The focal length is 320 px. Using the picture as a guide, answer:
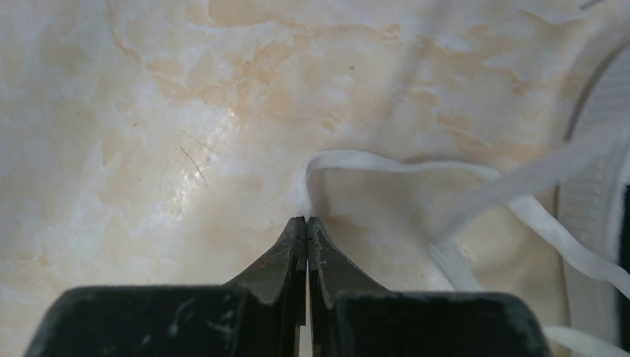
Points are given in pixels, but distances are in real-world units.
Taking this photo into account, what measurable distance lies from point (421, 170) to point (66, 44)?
0.650 ft

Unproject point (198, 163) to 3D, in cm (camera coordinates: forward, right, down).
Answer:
(16.3, -5.9, -0.9)

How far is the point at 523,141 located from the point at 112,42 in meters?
0.21

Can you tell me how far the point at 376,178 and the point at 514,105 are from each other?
0.231ft

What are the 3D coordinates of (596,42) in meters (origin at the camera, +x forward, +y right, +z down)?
(0.140, 0.124, -0.061)

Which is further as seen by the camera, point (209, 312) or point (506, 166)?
point (506, 166)

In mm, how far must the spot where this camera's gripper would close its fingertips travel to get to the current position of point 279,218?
17

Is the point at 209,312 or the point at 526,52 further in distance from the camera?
the point at 526,52

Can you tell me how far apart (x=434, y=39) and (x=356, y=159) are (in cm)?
6.6

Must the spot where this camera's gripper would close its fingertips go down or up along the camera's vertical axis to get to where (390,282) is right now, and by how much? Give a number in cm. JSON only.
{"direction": "down", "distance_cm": 2.8}

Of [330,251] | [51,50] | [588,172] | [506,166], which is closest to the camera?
[330,251]

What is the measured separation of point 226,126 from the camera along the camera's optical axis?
0.529 ft

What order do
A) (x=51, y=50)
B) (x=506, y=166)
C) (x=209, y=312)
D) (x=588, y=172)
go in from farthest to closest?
(x=51, y=50), (x=506, y=166), (x=588, y=172), (x=209, y=312)

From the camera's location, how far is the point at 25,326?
17.7 cm

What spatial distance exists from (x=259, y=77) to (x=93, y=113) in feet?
0.30

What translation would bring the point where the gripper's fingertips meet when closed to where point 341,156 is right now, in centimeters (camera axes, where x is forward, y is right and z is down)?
(0.5, 1.6, -3.2)

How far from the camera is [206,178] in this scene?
0.16 metres

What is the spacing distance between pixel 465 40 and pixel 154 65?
0.504 feet

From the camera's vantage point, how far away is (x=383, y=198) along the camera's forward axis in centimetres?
15.2

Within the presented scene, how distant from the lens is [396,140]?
0.15 m

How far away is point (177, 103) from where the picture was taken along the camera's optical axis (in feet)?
0.54

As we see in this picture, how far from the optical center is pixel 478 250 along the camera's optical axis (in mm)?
147

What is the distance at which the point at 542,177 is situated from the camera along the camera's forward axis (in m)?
0.14

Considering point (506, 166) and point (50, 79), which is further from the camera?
point (50, 79)

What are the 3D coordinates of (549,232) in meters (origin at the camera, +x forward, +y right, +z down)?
(0.136, 0.100, 0.022)

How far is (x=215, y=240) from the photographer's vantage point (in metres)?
0.16

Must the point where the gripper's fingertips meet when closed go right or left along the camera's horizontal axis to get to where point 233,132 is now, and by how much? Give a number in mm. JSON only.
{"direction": "left", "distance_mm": 37}
